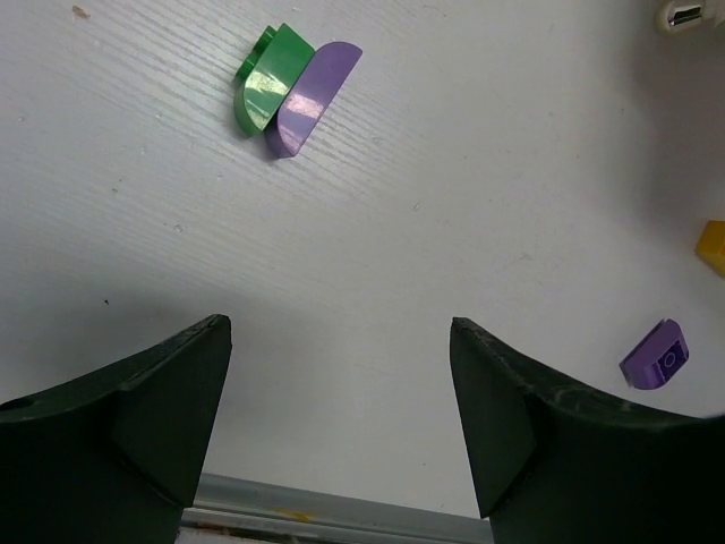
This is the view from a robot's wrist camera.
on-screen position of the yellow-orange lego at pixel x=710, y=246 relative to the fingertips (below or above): above
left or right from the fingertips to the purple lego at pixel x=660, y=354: right
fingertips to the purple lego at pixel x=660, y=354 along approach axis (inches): 4.3
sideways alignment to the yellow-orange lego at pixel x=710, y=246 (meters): 0.323 to the right
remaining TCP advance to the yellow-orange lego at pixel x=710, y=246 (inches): 7.5
